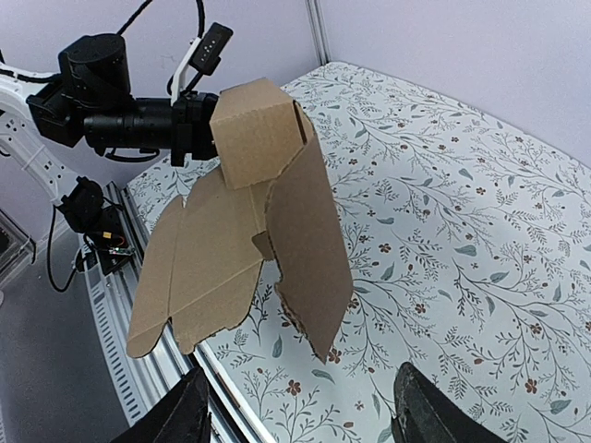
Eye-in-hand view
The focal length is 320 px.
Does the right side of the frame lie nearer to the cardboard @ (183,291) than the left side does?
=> no
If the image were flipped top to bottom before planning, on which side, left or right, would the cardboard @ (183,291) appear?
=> left
